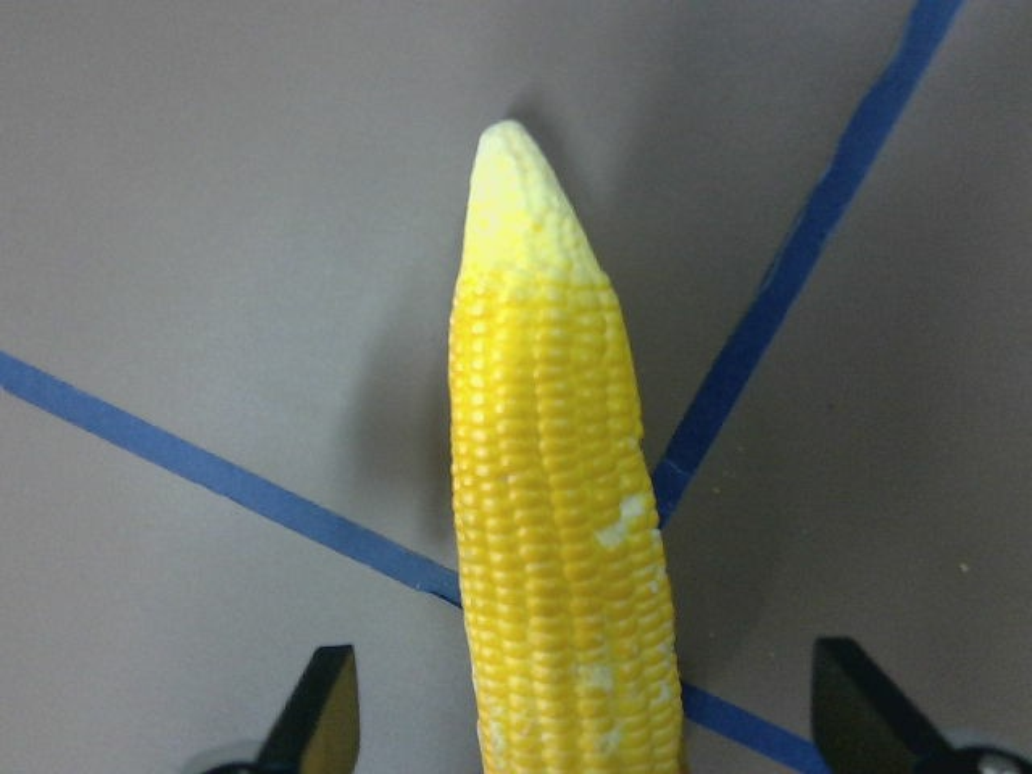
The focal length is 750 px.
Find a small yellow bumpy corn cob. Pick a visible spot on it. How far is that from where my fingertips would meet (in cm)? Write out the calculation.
Where the fingertips would meet: at (578, 658), depth ~ 16.0 cm
Small yellow bumpy corn cob: at (565, 581), depth ~ 15.7 cm
Ahead = object depth - fingertip depth = 15.7 - 16.0 = -0.3 cm
Right of the fingertips ~ -0.3 cm
Down from the fingertips ~ -1.7 cm
Total distance = sqrt(ahead**2 + right**2 + down**2) = sqrt((-0.3)**2 + (-0.3)**2 + (-1.7)**2) = 1.8 cm
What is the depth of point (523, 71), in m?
0.183
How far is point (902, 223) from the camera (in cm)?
18.6
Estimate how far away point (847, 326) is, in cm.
19.2
